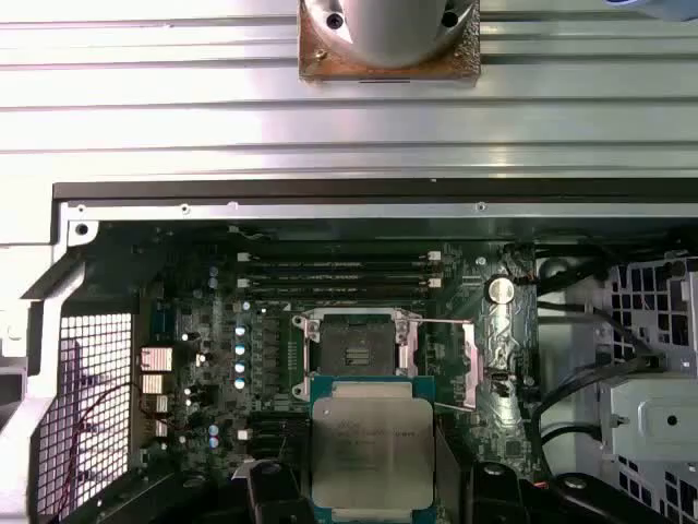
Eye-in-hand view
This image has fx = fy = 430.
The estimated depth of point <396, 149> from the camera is 375 mm.
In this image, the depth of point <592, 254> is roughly 358 mm.
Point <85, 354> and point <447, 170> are 302 mm apart.
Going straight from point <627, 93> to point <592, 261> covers 152 mm.
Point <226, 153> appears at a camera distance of 376 mm.
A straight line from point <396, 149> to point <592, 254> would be 187 mm long.
